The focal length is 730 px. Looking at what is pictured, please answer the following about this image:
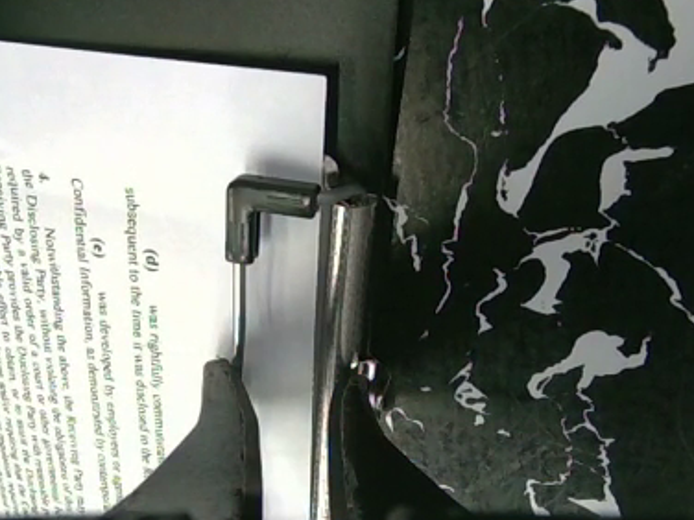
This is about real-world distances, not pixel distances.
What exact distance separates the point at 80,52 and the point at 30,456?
0.384ft

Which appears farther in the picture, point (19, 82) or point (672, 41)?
point (19, 82)

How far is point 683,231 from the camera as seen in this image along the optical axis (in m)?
0.12

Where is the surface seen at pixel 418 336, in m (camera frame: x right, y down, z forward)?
(0.014, 0.015, 0.144)

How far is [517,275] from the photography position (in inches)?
5.17

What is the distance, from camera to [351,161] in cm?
13.6

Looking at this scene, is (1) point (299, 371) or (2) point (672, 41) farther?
(1) point (299, 371)

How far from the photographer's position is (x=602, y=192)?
0.12m

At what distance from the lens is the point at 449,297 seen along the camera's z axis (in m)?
0.14

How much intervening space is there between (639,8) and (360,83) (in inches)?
1.79

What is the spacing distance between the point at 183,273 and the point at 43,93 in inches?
1.95

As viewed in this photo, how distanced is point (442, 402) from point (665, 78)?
0.07m

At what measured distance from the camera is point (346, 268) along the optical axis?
14.2 centimetres

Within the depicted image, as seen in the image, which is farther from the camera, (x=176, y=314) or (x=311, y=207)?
(x=176, y=314)

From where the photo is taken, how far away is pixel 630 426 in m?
0.13

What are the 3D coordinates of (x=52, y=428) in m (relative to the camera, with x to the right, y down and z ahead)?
(-0.080, 0.046, 0.191)

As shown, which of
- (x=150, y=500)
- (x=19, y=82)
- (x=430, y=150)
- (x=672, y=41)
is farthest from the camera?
(x=19, y=82)

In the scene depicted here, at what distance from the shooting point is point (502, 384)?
14.1cm

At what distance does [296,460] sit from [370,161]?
7.4 centimetres

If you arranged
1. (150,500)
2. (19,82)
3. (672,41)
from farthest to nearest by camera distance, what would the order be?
(19,82), (672,41), (150,500)

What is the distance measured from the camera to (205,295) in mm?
159

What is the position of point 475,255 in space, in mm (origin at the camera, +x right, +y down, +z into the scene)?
(23, -1, 133)
